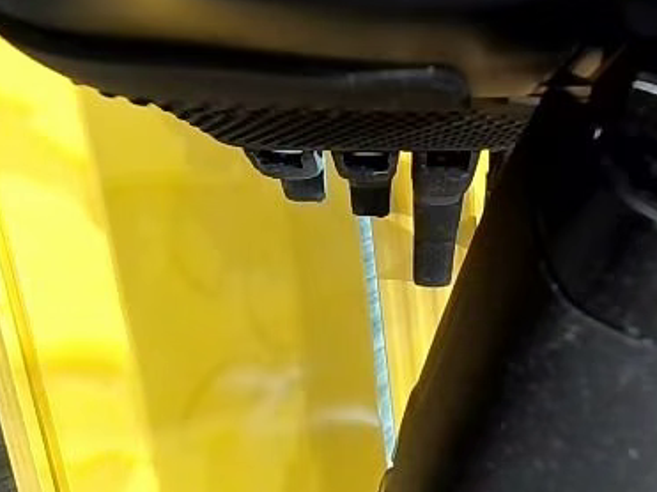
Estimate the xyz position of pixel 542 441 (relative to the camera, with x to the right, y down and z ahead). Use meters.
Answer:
(0.029, 0.026, 0.068)

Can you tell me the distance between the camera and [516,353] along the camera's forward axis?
0.07 metres

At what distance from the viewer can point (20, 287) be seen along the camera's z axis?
0.46m

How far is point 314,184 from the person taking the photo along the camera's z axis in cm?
14.9

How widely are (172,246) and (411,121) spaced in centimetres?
50.4

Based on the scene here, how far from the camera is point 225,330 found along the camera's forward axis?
2.007 ft

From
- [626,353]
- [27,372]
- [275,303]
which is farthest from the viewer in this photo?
[275,303]

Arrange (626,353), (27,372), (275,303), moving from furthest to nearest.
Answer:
(275,303)
(27,372)
(626,353)

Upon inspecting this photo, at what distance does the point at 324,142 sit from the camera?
10.1cm

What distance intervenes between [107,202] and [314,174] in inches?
16.20

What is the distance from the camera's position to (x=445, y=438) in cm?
7.8

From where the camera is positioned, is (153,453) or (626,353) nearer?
(626,353)

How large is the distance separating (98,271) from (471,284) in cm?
48.3

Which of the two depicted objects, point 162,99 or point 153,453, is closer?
point 162,99

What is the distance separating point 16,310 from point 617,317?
491mm

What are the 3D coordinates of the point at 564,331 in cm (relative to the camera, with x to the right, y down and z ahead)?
(2.9, 1.1, 6.2)

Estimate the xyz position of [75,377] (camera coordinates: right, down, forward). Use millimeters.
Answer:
(-206, 110, 488)

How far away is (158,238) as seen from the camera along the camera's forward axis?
1.804 ft

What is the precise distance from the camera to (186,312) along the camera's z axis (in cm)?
57.3

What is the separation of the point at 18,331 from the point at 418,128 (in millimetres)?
465

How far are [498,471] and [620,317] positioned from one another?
29 mm

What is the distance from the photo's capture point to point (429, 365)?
0.277ft
